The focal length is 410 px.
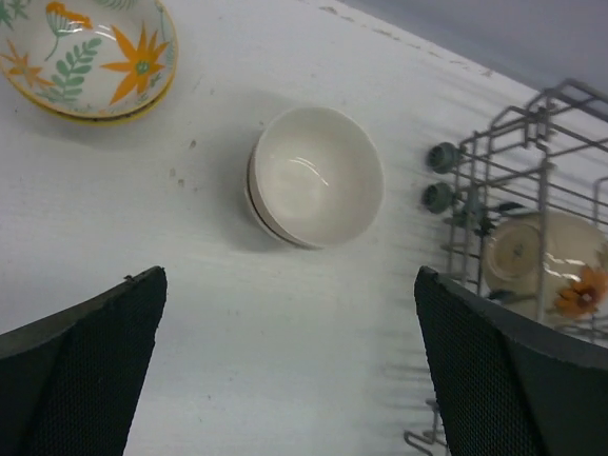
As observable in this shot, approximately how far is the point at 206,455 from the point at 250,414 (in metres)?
0.049

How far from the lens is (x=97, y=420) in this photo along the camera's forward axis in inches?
4.11

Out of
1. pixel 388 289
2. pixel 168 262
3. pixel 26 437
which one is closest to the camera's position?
pixel 26 437

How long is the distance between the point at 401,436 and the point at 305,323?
0.164 m

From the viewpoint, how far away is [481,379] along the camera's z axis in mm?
91

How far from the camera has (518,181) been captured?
1.715ft

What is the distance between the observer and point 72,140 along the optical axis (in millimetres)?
338

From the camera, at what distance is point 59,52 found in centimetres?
32.1

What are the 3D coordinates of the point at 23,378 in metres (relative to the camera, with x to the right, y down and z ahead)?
(-0.054, 0.029, 0.079)

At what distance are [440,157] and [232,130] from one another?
0.231 meters

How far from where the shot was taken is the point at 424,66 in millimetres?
488

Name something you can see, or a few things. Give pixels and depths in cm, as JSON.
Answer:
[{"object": "floral bowl", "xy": [80, 41], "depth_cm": 32.8}]

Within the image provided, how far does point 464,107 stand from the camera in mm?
505

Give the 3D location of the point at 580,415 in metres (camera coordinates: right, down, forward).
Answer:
(0.039, 0.027, 0.058)

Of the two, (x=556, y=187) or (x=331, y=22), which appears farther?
(x=556, y=187)

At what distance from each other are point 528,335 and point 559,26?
1.690 feet

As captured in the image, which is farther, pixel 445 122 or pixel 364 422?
pixel 445 122

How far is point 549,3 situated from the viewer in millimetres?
431
